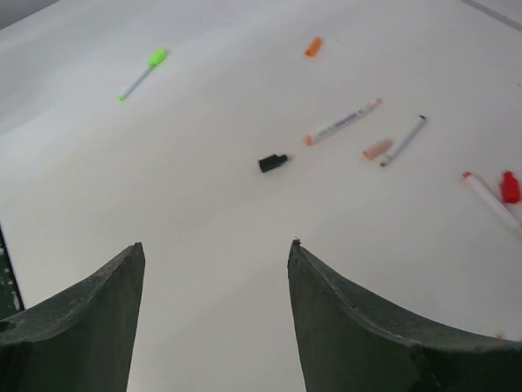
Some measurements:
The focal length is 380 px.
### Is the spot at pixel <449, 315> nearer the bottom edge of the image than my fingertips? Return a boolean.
True.

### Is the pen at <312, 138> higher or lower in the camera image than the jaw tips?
The pen at <312, 138> is higher in the camera image.

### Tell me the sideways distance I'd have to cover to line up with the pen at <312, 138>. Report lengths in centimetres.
Lining my fingers up with the pen at <312, 138> takes a sideways move of 11.2 centimetres to the right.

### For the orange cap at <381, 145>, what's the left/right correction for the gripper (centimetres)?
The side offset from the fingertips to the orange cap at <381, 145> works out to 18.8 centimetres to the right.

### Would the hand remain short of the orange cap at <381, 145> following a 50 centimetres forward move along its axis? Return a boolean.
False

